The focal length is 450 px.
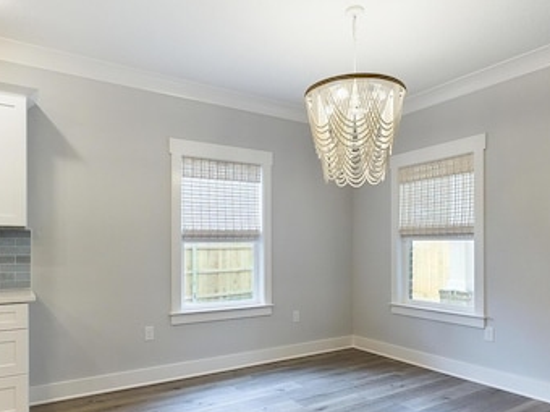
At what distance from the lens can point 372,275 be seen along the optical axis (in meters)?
4.92

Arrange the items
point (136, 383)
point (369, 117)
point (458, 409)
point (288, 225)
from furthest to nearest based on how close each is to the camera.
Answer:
point (288, 225) > point (136, 383) > point (458, 409) > point (369, 117)

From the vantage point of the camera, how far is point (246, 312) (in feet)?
14.4

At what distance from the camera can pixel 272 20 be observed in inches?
119

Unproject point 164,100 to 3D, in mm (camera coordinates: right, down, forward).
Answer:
(-979, -928, 4085)

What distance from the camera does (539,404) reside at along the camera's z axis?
3227 mm

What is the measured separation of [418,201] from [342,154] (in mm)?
2104

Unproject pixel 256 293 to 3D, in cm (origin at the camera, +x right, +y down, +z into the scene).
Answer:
(-18, 91, 457)

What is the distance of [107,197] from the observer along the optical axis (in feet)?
12.4

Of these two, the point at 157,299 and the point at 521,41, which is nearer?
the point at 521,41

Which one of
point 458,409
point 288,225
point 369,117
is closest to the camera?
point 369,117

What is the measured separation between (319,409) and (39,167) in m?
2.80

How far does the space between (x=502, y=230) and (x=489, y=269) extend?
1.16 feet

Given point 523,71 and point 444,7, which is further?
point 523,71

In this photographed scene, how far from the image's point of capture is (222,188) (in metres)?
4.40

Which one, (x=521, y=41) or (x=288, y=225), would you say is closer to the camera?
(x=521, y=41)

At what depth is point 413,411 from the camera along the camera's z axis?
3155mm

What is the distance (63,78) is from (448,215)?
353 cm

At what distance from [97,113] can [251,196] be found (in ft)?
5.23

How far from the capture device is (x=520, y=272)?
11.7ft

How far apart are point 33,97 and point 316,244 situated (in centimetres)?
298

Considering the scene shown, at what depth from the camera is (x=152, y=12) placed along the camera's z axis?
116 inches

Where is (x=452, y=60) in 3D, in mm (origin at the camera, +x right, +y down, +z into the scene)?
(1455, -1181, 3670)
